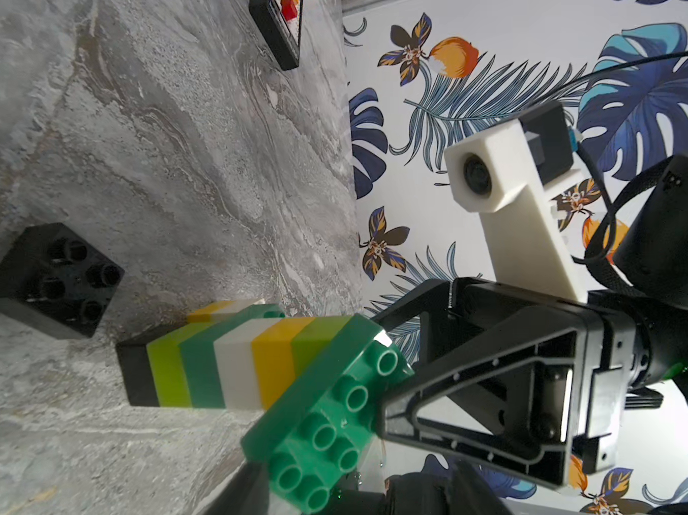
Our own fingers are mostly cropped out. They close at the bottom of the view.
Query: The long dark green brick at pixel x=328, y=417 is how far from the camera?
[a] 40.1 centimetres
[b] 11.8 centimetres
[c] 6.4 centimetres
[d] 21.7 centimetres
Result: [b] 11.8 centimetres
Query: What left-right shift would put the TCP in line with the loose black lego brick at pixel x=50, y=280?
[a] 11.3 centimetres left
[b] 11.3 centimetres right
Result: [a] 11.3 centimetres left
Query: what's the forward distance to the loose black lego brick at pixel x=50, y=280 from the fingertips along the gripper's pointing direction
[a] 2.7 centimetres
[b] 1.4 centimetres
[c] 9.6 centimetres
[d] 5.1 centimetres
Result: [d] 5.1 centimetres
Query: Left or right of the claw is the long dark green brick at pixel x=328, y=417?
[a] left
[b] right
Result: [a] left
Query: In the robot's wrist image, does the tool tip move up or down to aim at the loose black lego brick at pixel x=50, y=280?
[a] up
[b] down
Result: [a] up
